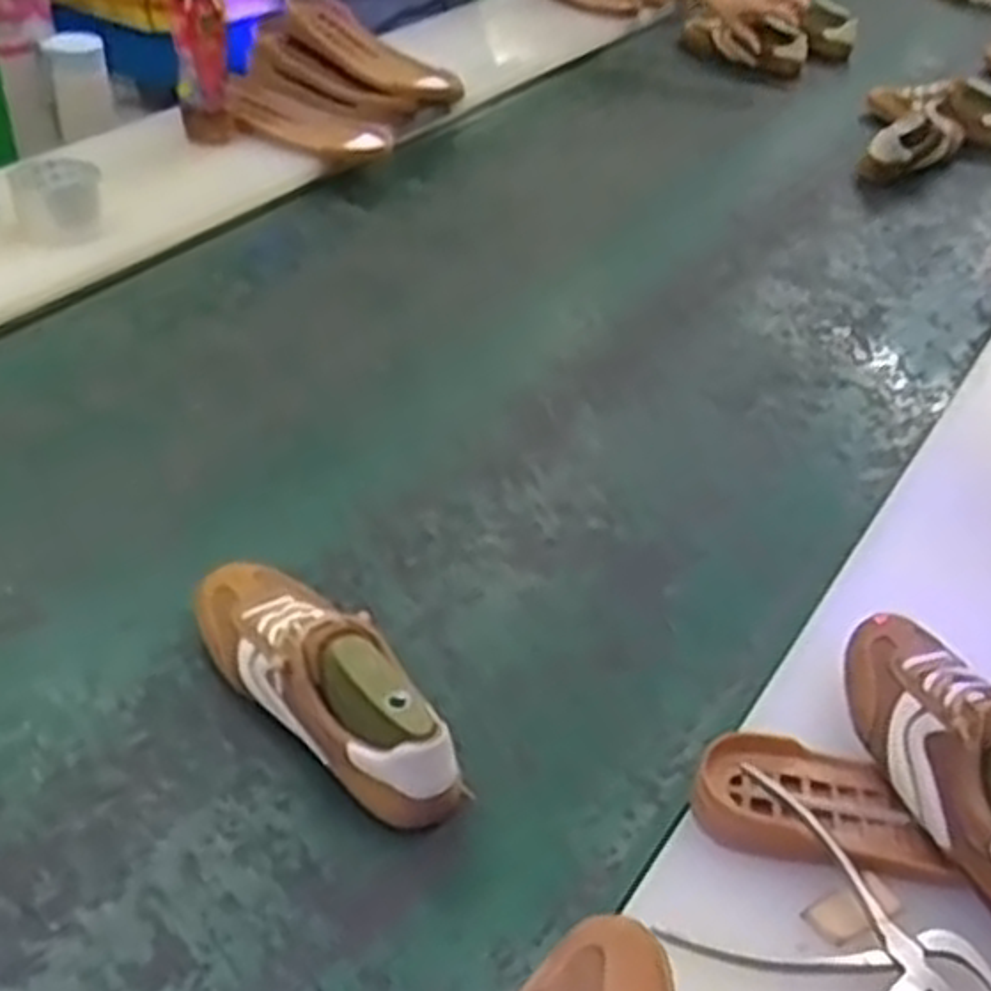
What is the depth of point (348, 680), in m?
0.801
